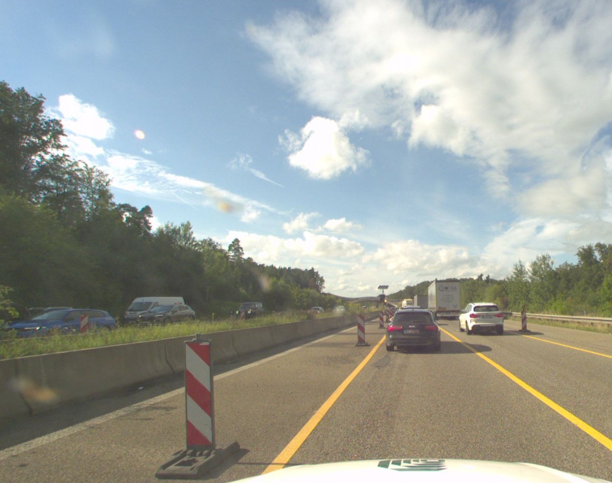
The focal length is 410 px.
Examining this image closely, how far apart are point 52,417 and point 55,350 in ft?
5.58

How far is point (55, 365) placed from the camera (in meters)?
7.54

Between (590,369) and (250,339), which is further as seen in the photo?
(250,339)

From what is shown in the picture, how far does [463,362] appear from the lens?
9.85m

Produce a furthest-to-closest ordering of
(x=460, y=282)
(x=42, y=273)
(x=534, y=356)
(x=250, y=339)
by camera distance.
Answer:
(x=460, y=282) > (x=42, y=273) > (x=250, y=339) > (x=534, y=356)

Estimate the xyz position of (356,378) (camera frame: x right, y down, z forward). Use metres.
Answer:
(1.09, 2.84, 8.40)

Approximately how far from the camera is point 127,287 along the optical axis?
44.9 m

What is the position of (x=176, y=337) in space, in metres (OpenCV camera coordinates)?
(-3.09, 2.45, 11.22)

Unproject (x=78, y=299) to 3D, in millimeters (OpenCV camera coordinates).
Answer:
(-17564, 5046, 38439)

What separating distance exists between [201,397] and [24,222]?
35204mm

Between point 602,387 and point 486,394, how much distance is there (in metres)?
2.20

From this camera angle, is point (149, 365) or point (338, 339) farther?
point (338, 339)

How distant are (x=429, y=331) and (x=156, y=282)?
129ft

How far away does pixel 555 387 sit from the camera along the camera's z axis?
629cm

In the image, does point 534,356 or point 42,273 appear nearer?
point 534,356

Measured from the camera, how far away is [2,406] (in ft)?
21.4

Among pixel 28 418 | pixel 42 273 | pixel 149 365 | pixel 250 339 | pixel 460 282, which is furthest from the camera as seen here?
pixel 460 282

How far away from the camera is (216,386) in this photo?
4.43 metres

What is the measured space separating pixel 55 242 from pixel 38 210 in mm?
2420

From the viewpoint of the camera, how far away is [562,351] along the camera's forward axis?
11234 mm

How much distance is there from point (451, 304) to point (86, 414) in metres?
37.4

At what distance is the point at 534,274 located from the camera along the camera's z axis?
201 ft

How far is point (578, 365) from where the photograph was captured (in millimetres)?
8348
